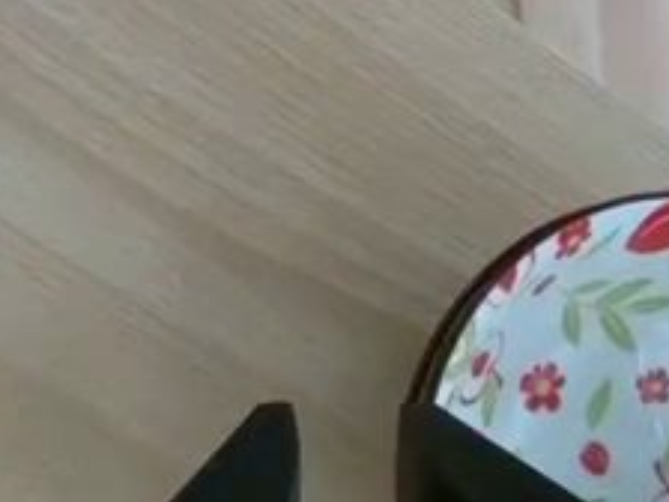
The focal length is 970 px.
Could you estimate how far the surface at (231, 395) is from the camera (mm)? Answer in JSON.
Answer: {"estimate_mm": 246}
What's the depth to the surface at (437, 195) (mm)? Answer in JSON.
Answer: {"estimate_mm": 263}
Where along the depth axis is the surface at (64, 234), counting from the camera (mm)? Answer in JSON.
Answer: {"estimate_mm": 239}
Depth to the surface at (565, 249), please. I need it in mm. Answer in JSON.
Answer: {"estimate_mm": 198}
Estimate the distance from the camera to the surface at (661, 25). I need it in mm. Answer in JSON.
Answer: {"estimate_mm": 459}
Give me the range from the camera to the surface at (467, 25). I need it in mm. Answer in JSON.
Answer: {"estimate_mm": 268}
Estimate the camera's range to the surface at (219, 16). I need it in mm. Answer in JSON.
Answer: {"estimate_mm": 252}
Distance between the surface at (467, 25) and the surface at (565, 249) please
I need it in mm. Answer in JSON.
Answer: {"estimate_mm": 93}
